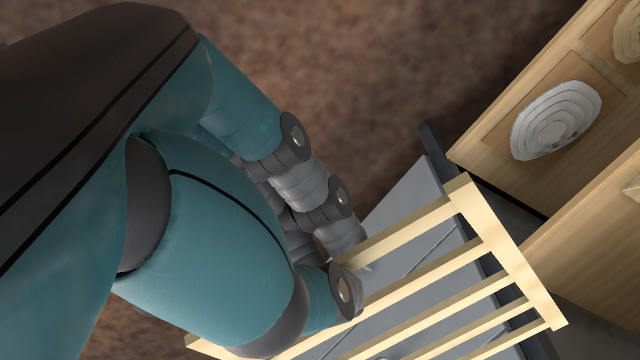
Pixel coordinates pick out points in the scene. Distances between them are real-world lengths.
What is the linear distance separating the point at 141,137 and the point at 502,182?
1233mm

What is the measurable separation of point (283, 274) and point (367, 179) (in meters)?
1.302

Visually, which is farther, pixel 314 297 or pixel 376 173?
pixel 376 173

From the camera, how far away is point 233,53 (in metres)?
1.176

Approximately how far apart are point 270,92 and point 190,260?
1.166 m

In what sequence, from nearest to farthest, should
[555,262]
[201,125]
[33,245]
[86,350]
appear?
[33,245], [201,125], [555,262], [86,350]

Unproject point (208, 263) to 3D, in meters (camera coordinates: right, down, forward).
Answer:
(-0.018, 0.014, 0.094)

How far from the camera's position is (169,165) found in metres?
0.090

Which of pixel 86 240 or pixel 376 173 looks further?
pixel 376 173

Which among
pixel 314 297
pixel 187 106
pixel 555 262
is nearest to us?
pixel 187 106

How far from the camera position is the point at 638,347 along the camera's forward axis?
1.161 m

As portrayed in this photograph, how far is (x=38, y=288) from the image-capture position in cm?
6.3

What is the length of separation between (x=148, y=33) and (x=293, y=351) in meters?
0.143

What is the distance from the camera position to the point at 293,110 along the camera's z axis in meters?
1.271

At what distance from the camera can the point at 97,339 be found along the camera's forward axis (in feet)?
5.347

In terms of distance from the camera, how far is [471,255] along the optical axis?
0.656ft

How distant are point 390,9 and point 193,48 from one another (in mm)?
1095

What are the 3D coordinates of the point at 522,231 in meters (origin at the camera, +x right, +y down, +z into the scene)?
(0.439, 0.112, 1.260)

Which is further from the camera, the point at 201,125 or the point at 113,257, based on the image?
the point at 201,125

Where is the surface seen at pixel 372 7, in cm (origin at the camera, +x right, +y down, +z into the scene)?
(10.4, -34.3, 115.4)

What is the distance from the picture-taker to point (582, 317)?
109.5 cm

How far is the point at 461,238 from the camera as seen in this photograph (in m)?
1.031

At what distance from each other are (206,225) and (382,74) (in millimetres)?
1186
